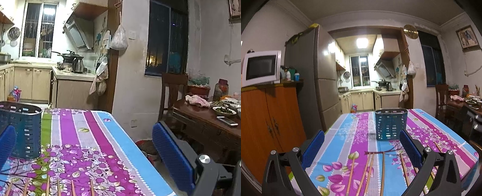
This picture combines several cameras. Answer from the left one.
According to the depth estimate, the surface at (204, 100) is 4.1 feet from the camera.
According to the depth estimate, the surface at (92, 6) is 5.9 feet from the camera.
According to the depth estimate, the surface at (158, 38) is 6.4 feet from the camera.
